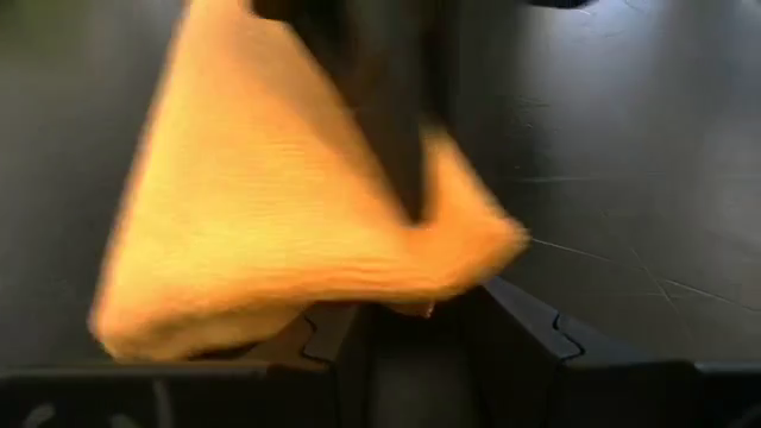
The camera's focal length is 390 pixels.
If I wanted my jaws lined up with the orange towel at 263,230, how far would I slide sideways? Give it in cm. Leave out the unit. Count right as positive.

-4

